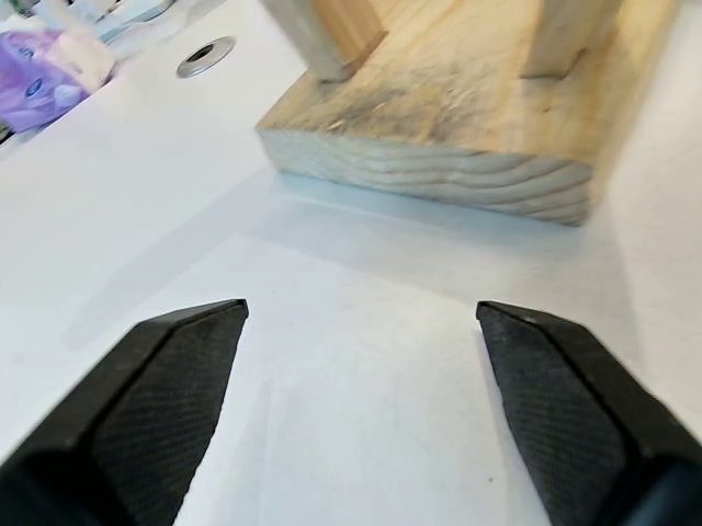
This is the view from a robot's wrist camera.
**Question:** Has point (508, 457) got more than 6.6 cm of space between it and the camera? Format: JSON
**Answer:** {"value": true}

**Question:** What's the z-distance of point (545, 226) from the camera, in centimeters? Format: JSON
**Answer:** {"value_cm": 11.8}

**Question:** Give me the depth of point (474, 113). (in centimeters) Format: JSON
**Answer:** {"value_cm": 12.1}

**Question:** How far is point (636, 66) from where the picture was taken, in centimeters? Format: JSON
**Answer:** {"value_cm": 10.9}

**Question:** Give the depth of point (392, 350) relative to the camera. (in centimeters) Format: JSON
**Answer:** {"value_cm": 11.3}

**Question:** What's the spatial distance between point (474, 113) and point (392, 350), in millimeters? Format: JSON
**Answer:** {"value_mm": 91}

